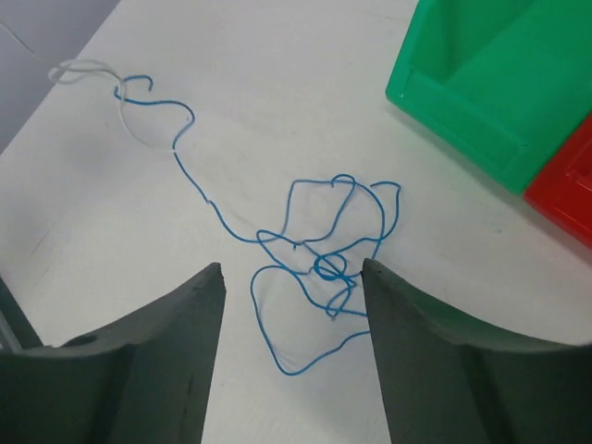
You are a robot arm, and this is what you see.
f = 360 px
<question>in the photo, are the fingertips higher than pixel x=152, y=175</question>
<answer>No.</answer>
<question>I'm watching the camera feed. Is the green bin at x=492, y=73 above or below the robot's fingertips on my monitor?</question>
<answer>The green bin at x=492, y=73 appears above the robot's fingertips in the photo.</answer>
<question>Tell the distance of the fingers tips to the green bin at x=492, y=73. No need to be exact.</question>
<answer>The gap is 0.23 meters.</answer>
